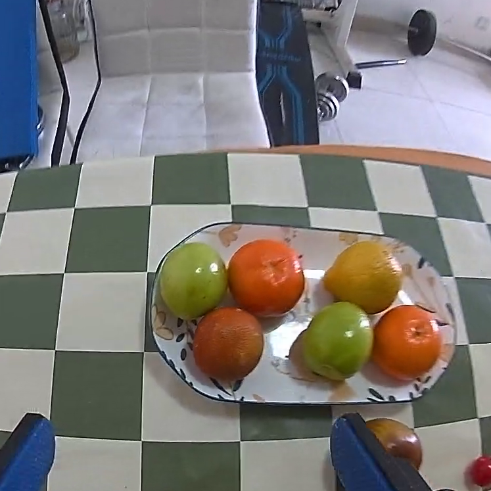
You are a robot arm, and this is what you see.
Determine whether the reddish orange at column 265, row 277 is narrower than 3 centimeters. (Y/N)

N.

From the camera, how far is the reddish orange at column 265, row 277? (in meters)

0.306 meters.

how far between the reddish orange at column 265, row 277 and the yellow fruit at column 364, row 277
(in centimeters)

8.2 centimeters.

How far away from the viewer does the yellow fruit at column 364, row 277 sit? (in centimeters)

30.2 centimeters.

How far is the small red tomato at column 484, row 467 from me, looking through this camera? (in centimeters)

27.6 centimeters.

